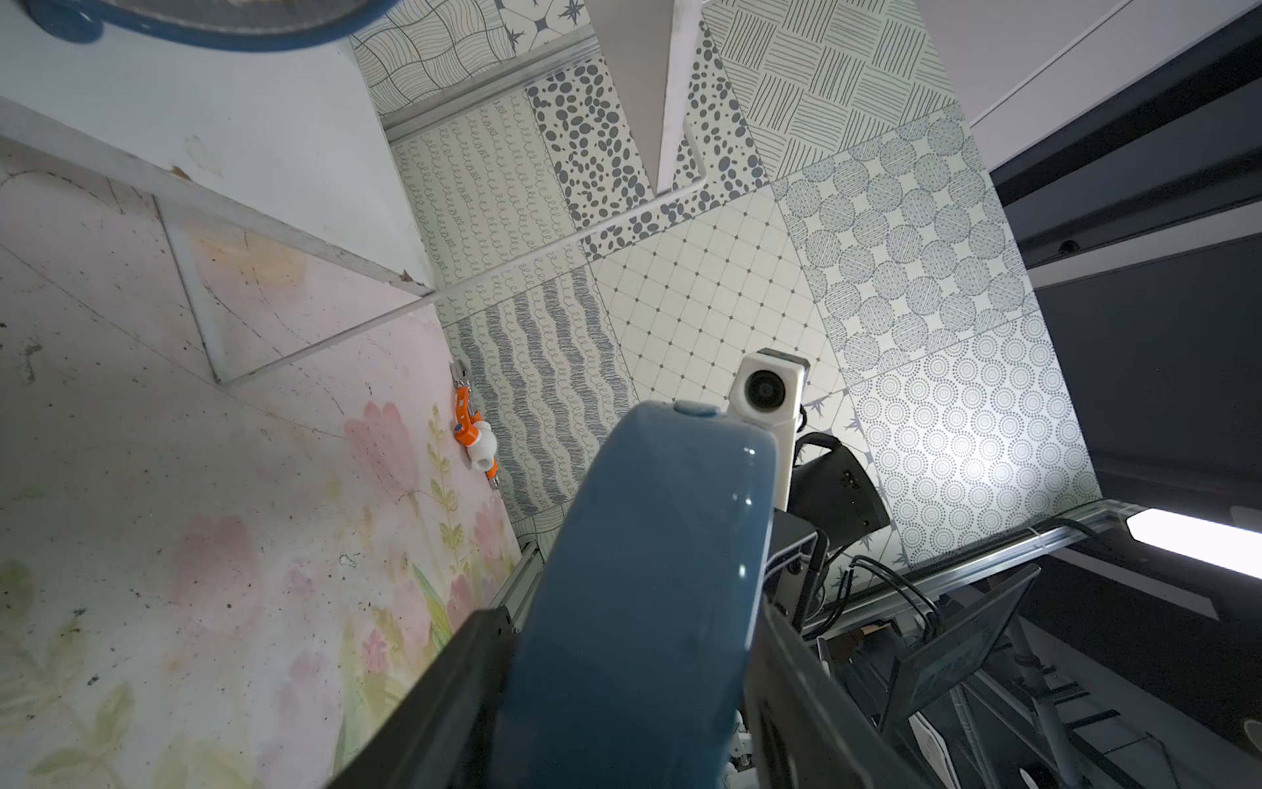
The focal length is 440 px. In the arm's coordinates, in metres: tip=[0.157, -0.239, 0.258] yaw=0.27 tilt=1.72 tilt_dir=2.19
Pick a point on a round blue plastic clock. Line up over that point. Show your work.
Round blue plastic clock: pixel (649, 580)
Going straight down, the gripper lands: below the image
Offset right in the image ≈ -0.015 m
Offset up in the image ≈ -0.014 m (measured in the arm's xy plane; from this camera angle, the point appears above the landing spot)
Image right, in the arm's axes = (cos(yaw), sin(yaw)) = (cos(0.27), sin(0.27)) = (0.964, 0.267)
Image up, in the arm's axes = (-sin(yaw), cos(yaw)) = (-0.267, 0.964)
Move = offset right × image right + offset up × image up = -0.015 × (0.964, 0.267) + (-0.014) × (-0.267, 0.964) = (-0.011, -0.018) m
Target = tip + move = (0.157, -0.239) + (-0.011, -0.018) = (0.146, -0.257) m
Distance to move = √((-0.011)² + (-0.018)²) = 0.021 m
Lined up before moving (within 0.02 m)? 0.021 ≥ 0.02, so no
